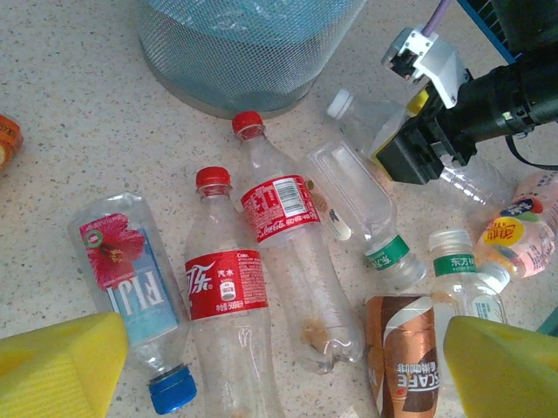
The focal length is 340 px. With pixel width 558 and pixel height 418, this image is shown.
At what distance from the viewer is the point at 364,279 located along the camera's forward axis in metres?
0.352

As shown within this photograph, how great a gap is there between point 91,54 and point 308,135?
0.249 m

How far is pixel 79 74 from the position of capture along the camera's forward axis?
34.2 centimetres

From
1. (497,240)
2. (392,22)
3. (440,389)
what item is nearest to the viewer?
(440,389)

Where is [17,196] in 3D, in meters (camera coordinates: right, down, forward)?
(-0.222, -0.010, 0.285)

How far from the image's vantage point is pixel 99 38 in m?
0.364

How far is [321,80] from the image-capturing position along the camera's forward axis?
1.436 ft

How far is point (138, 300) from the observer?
0.769ft

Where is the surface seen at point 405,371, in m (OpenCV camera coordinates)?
(0.103, 0.132, 0.273)

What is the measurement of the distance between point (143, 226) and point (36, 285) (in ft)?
0.332

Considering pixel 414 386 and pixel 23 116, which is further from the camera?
pixel 23 116

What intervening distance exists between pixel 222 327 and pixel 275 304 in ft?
0.253

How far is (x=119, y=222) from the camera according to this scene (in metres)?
0.249

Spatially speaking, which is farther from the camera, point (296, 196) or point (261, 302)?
point (296, 196)

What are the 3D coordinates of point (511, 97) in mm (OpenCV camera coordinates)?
(184, -89, 266)

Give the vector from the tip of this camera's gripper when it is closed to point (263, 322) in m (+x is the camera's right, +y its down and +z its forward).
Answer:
(-0.013, 0.053, 0.166)

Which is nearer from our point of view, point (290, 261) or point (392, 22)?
point (290, 261)

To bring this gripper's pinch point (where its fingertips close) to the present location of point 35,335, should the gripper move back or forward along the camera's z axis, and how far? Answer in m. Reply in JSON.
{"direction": "back", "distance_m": 0.017}

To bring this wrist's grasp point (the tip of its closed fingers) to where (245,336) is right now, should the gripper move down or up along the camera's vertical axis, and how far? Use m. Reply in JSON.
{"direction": "down", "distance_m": 0.061}

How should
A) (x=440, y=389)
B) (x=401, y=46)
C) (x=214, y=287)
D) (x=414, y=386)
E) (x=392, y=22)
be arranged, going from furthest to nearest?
(x=392, y=22)
(x=440, y=389)
(x=401, y=46)
(x=414, y=386)
(x=214, y=287)

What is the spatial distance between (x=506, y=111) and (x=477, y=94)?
28 millimetres

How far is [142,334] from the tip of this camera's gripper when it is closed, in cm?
17.7

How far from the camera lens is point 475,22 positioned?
1.995 feet

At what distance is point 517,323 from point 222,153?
0.386 metres

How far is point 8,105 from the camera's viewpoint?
310mm

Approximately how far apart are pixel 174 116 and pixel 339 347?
0.902 feet

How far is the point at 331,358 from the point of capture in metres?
0.262
